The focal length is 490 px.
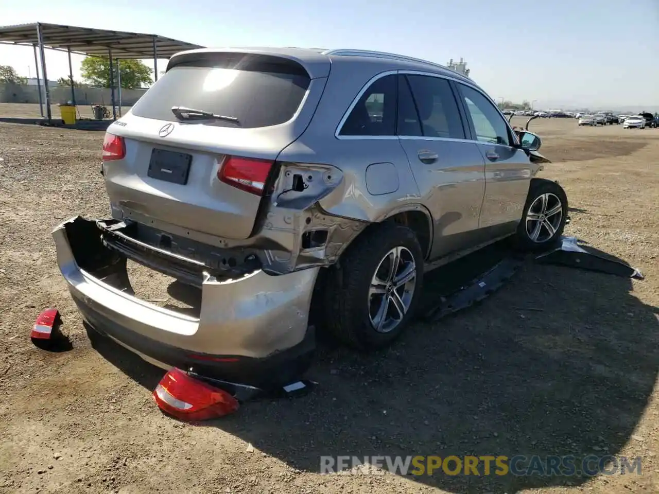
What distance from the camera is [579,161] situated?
54.4 feet

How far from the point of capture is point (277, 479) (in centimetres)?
234

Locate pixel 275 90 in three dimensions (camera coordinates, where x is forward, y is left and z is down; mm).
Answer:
(2840, 312, -901)

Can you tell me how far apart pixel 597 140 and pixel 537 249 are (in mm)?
28554

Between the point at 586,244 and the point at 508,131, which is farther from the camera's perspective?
the point at 586,244

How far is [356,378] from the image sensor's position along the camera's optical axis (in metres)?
3.18

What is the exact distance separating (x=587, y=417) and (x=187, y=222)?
102 inches

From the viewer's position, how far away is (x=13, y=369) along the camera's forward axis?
310 centimetres

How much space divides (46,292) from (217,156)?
2.51 meters

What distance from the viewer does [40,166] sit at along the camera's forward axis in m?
9.96

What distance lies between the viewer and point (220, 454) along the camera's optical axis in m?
2.48

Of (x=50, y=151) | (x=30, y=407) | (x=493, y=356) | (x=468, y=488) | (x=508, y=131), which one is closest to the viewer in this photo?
(x=468, y=488)

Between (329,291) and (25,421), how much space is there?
5.97 ft

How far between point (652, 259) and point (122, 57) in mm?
29335

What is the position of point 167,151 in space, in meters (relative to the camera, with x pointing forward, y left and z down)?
(2.87, 0.94, -0.56)

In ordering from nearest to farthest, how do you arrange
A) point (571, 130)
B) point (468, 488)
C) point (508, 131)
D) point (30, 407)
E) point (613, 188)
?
point (468, 488), point (30, 407), point (508, 131), point (613, 188), point (571, 130)

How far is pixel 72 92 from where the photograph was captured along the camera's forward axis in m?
27.9

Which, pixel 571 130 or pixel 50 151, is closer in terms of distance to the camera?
pixel 50 151

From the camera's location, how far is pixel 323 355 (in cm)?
342

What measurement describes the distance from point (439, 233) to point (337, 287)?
1177mm

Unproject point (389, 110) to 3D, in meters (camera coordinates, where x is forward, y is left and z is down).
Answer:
(3.37, -0.41, -0.93)

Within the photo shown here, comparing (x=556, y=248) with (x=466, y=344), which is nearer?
(x=466, y=344)

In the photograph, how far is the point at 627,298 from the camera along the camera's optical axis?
467cm
